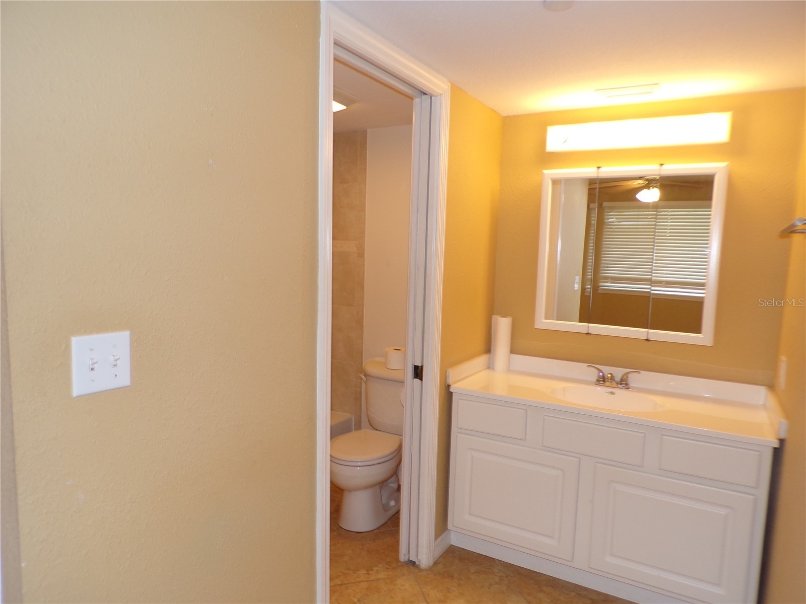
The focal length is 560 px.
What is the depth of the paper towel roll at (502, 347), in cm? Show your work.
Opposite edges: (502, 315), (499, 372)
Actual size ≈ 29.1 cm
Size in pixels = √((502 - 499)² + (372 - 315)²) = 57 px
Distance = focal length × actual size / size in pixels = 560 × 29.1 / 57 = 285.9 cm
